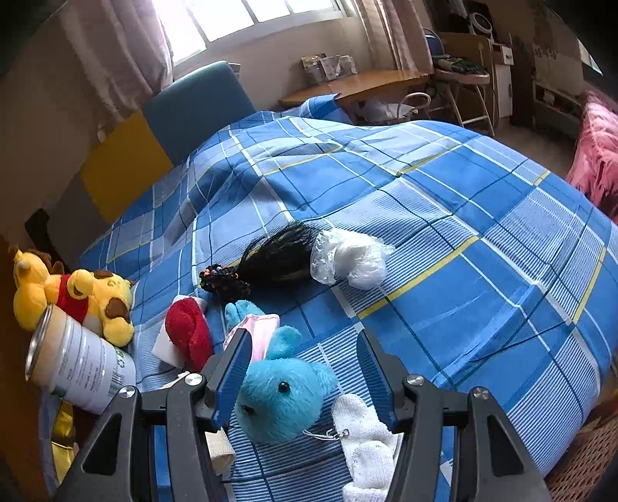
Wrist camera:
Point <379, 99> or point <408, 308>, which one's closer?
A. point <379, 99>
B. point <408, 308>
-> B.
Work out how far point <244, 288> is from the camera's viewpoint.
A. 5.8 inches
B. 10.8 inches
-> B.
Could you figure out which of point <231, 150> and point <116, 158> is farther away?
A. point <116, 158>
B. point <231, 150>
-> A.
